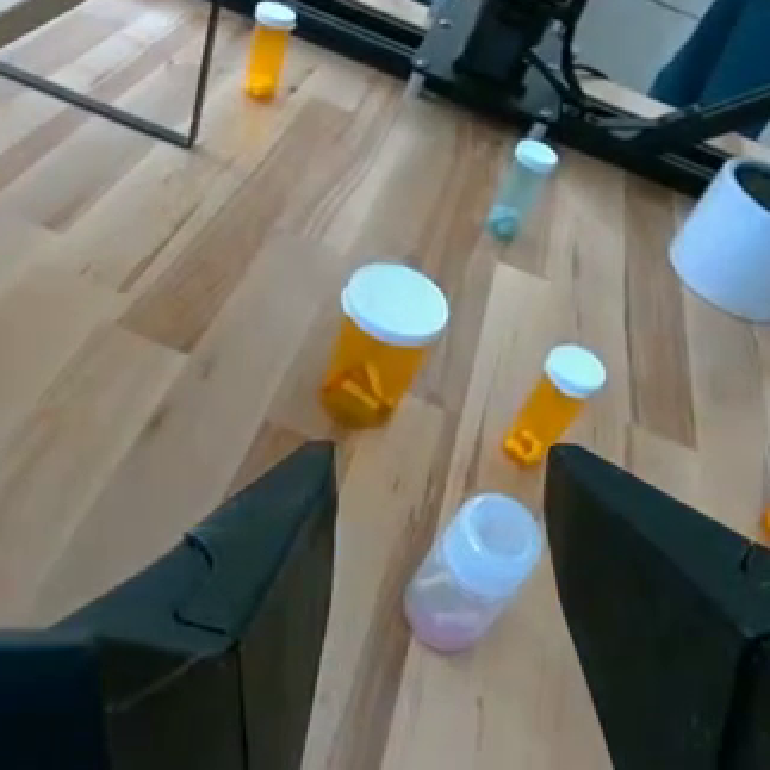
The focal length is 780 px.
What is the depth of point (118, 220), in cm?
41.2
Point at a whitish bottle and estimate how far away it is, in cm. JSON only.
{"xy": [473, 573], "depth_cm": 26.2}
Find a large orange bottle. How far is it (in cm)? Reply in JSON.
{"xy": [385, 342], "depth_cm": 32.3}
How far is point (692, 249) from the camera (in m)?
0.54
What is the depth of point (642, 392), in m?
0.44
